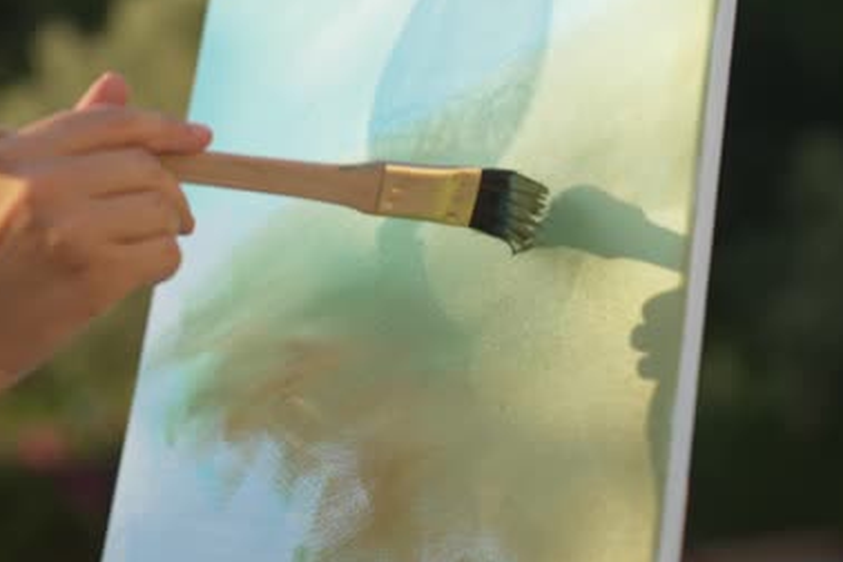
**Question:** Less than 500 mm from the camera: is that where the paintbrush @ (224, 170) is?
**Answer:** No.

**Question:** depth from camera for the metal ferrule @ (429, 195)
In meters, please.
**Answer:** 0.766 m.

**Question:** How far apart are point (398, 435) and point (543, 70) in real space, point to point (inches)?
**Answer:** 5.5 in.

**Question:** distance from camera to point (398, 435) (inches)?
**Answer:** 31.7 in.

